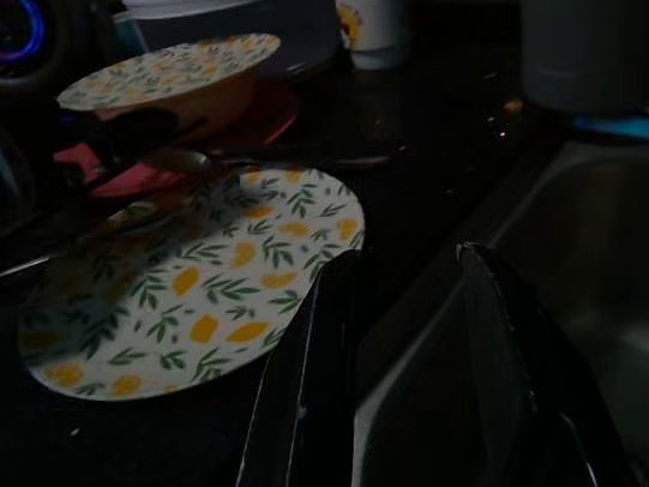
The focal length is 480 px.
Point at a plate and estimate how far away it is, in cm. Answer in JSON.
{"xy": [149, 313], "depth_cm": 25.7}
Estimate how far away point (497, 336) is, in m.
0.08
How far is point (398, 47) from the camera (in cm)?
53.0
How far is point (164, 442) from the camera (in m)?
0.20
